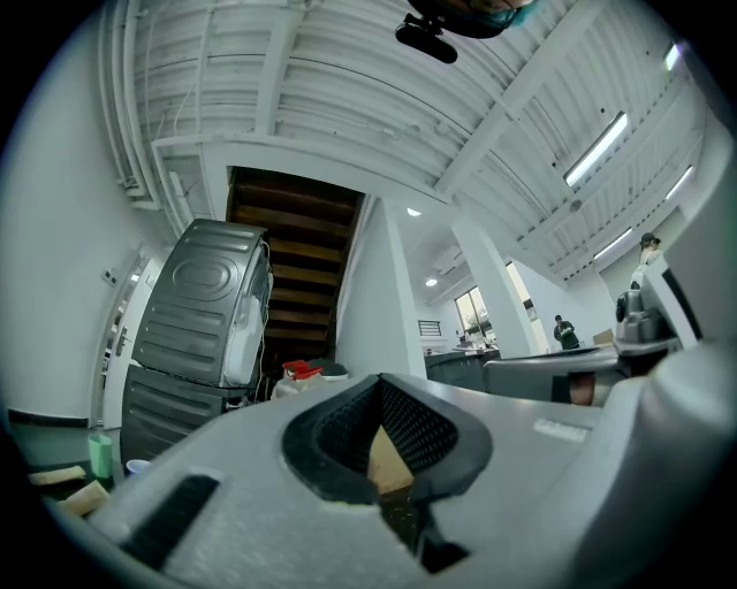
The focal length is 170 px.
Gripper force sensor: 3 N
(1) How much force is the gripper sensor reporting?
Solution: The gripper force sensor reports 3 N.
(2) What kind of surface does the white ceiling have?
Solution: It is ribbed, with many parallel ridges running between the beams.
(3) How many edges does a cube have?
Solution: Twelve edges
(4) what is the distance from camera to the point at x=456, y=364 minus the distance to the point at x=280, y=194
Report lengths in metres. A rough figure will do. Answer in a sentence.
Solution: That's about -0.3 metres.
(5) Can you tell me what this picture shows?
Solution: It is a fisheye view over a grey device with a black opening, looking into a white-walled room with a dark staircase, stacked dark grey appliances and a couple of people in the distance.
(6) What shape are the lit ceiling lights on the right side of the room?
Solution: They are long, narrow strips.
